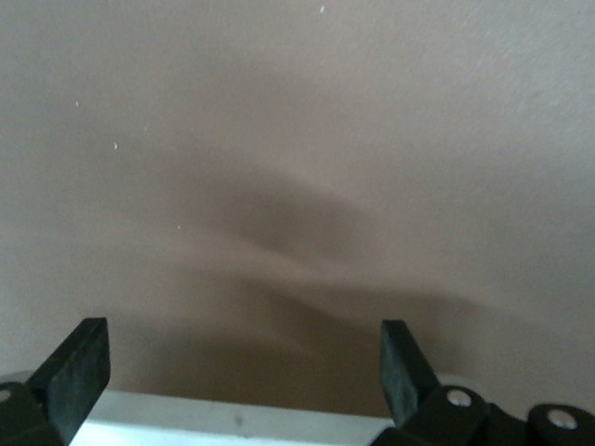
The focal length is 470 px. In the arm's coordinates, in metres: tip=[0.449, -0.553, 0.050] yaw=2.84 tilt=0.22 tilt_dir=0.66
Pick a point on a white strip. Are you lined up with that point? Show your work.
White strip: at (246, 417)
Going straight down, the gripper lands at: (267, 268)
Error right in the picture: about 0.002 m
Error up in the picture: about -0.018 m
Picture right, in the arm's axes = (cos(yaw), sin(yaw)) = (cos(2.84), sin(2.84)) = (-0.955, 0.297)
Picture up, in the arm's axes = (-sin(yaw), cos(yaw)) = (-0.297, -0.955)
Move = error right * picture right + error up * picture up = 0.002 * (-0.955, 0.297) + (-0.018) * (-0.297, -0.955) = (0.003, 0.018) m
Target = tip + move = (0.449, -0.553) + (0.003, 0.018) = (0.452, -0.535) m
Length of the move = sqrt(0.003^2 + 0.018^2) = 0.018 m
Lined up (within 0.02 m)? 0.018 < 0.02, so yes
